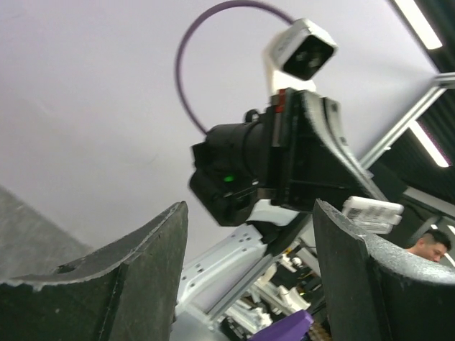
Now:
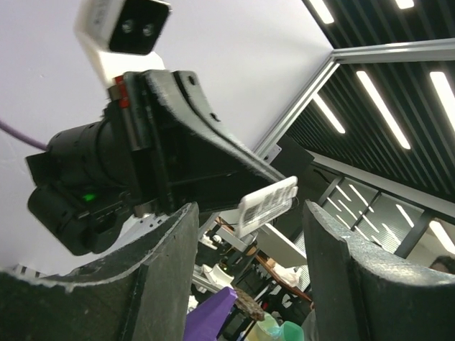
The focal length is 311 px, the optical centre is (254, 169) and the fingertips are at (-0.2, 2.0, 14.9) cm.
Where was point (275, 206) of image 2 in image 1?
[375, 222]
